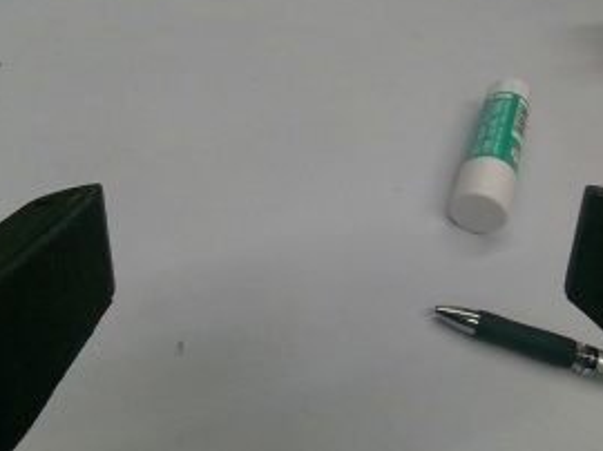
the glue stick located at (487,179) z distance from camera: 0.218m
the glue stick located at (487,179) grasp width: 0.022m
